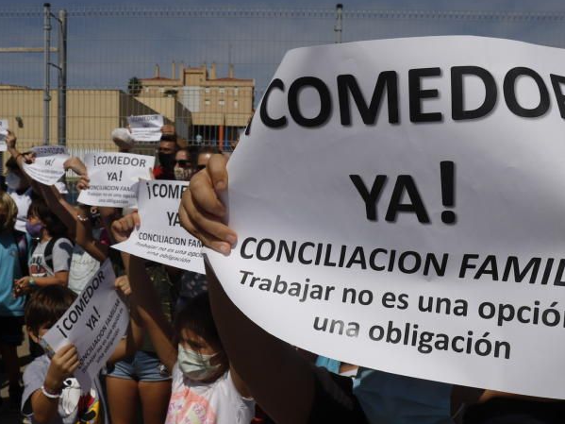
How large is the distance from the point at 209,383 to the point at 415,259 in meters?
1.42

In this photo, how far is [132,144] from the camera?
19.3 feet

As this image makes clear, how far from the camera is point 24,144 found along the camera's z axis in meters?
7.63

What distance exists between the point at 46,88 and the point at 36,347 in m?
3.35

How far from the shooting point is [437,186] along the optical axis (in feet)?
3.51

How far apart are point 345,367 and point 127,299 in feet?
3.81

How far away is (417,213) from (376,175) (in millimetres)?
100

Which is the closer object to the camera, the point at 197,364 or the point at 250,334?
the point at 250,334

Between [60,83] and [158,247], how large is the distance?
5208 millimetres

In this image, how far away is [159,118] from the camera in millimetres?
5839

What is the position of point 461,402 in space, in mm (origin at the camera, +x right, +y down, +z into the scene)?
(396, 425, 1358)

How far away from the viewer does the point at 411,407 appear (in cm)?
128

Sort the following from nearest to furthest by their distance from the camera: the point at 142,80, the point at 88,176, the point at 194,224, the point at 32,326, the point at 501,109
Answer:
the point at 501,109
the point at 194,224
the point at 32,326
the point at 88,176
the point at 142,80

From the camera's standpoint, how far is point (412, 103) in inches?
41.9

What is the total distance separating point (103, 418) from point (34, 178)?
91.0 inches

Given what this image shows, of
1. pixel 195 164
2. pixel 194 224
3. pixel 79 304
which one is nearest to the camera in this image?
pixel 194 224

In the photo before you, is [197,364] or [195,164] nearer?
[197,364]

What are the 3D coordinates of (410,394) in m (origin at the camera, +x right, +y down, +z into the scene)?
(0.27, 0.39, 1.28)

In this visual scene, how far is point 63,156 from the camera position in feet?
15.0

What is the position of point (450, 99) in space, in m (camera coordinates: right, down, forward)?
(0.28, -0.19, 1.05)

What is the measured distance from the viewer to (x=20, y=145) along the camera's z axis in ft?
25.4

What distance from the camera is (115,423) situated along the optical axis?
139 inches
